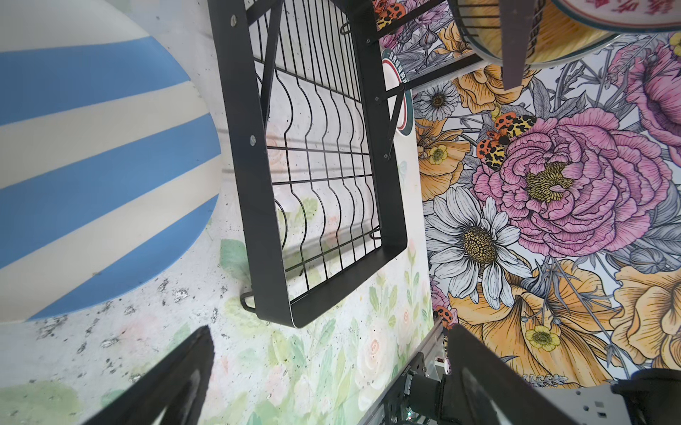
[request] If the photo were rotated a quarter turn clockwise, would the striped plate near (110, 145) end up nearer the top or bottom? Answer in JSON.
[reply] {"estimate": "top"}
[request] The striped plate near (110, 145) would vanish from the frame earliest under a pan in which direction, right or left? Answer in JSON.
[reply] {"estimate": "right"}
